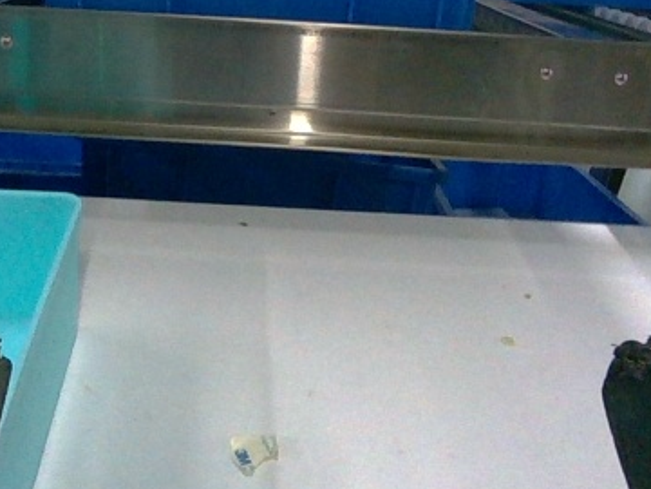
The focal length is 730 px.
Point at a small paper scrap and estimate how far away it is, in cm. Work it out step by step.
Pixel: (255, 455)
Opposite edges: (232, 455), (277, 455)
Size in the image = 277 - 232 = 45 px
Physical size ≈ 2.5 cm
Distance = focal length · physical size / size in the image = 730 · 2.5 / 45 = 40.6 cm
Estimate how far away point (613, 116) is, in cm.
55.6
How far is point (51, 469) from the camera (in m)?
0.389
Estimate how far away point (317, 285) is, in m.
0.544
